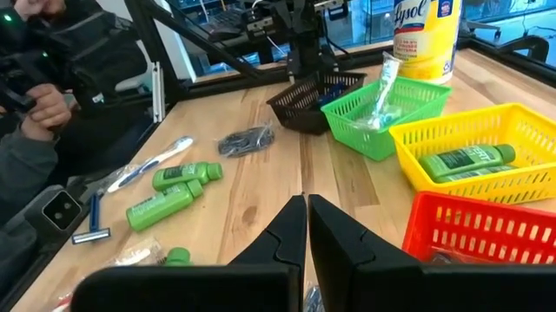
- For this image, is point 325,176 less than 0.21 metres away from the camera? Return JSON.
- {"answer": false}
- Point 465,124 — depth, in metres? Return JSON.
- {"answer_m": 0.340}
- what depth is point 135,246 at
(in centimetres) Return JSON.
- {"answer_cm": 32.3}
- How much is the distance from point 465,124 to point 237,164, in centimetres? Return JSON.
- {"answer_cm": 31.6}
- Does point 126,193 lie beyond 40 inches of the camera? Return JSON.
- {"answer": false}
